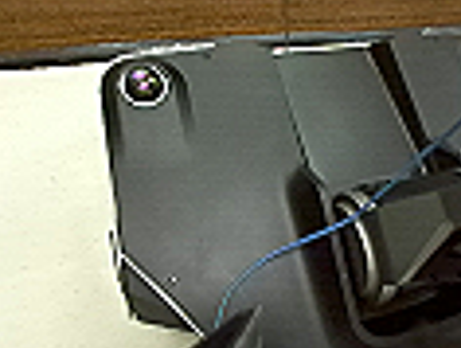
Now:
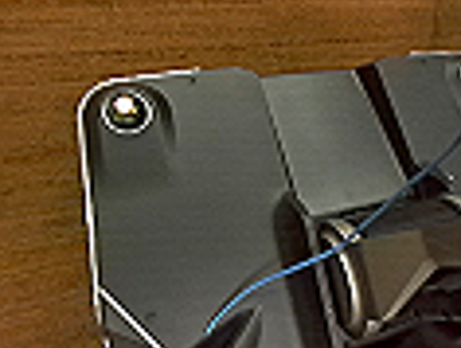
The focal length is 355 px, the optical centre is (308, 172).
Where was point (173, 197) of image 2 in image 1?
[191, 169]
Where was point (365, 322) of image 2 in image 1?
[380, 287]
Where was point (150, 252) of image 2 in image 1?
[169, 221]
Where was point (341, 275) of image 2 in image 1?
[357, 243]
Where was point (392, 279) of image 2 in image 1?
[408, 243]
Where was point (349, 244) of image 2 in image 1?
[365, 212]
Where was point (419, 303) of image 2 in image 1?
[435, 267]
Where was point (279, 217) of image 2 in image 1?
[294, 189]
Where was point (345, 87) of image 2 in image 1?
[357, 64]
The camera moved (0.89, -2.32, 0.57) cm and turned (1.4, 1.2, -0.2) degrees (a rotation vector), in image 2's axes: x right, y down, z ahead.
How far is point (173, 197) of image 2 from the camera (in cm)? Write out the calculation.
In image 1: (191, 169)
Lens distortion: small
Without the rotation = (191, 169) rotated by (-1.4, -1.2, 0.2) degrees = (183, 177)
Disparity in y = 177 − 197 = -20 px
Pixels from centre = 177 − 172 = 5 px
Depth = (focal length × move down − pixels from centre × move ahead) / disparity = (355 × (-2.32) − 5 × 0.57) / (-20) = (-823.6 − 2.85) / (-20) = -826.45 / (-20) = 41.3 cm
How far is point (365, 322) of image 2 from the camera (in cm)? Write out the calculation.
In image 1: (380, 287)
Lens distortion: small
Without the rotation = (380, 287) rotated by (-1.4, -1.2, 0.2) degrees = (372, 296)
Disparity in y = 296 − 322 = -26 px
Pixels from centre = 296 − 172 = 124 px
Depth = (focal length × move down − pixels from centre × move ahead) / disparity = (355 × (-2.32) − 124 × 0.57) / (-26) = (-823.6 − 70.68) / (-26) = -894.28 / (-26) = 34.4 cm
